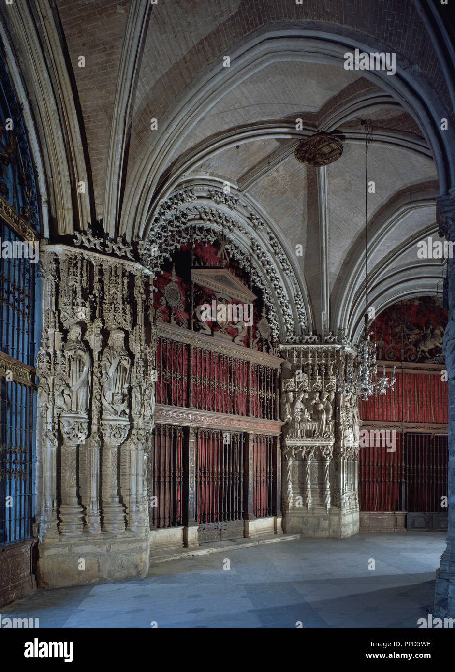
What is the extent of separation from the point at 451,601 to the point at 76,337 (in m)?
5.46

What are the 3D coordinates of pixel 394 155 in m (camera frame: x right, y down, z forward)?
(3.05, -3.30, 11.47)

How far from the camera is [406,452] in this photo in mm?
17062

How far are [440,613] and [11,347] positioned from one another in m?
5.66

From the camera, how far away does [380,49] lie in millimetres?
7684

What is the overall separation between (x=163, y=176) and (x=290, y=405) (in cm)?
635

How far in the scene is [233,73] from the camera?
8.87 meters

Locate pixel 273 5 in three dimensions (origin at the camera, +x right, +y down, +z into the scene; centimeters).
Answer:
(61, -434, 823)

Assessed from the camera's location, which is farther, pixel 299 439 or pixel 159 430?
pixel 299 439

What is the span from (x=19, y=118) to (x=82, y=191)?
1.22m

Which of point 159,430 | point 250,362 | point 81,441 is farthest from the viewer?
point 250,362

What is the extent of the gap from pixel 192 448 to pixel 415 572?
4.29 meters

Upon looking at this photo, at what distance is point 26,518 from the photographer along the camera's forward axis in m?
7.86

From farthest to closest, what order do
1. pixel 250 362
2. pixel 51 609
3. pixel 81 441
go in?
pixel 250 362 > pixel 81 441 > pixel 51 609

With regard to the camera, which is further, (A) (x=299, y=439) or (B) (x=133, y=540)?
(A) (x=299, y=439)

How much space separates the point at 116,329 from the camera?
8727 millimetres

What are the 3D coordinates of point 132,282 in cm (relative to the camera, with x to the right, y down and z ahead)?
(-138, -77, 905)

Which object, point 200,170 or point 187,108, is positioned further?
point 200,170

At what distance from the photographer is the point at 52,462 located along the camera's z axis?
322 inches

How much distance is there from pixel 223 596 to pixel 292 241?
8.17 metres

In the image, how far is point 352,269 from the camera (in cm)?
1383

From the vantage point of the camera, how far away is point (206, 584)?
8164 mm

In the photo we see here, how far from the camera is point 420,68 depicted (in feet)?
24.5
